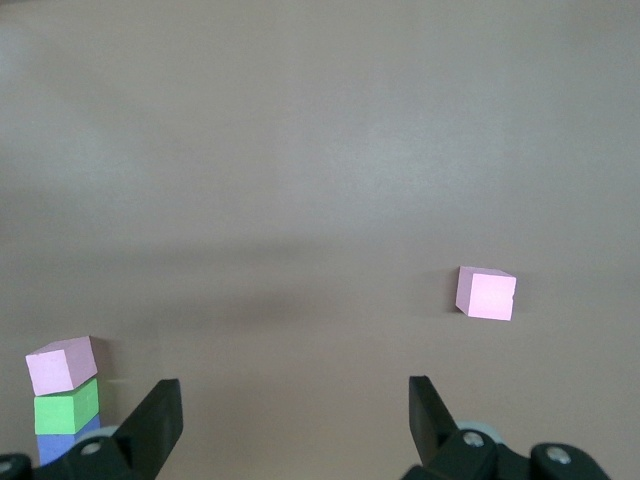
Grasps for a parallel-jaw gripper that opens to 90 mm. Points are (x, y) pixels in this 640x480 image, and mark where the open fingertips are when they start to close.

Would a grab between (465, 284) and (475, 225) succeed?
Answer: No

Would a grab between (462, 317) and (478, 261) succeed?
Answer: Yes

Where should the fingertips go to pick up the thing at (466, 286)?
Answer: [[476, 320], [487, 261]]

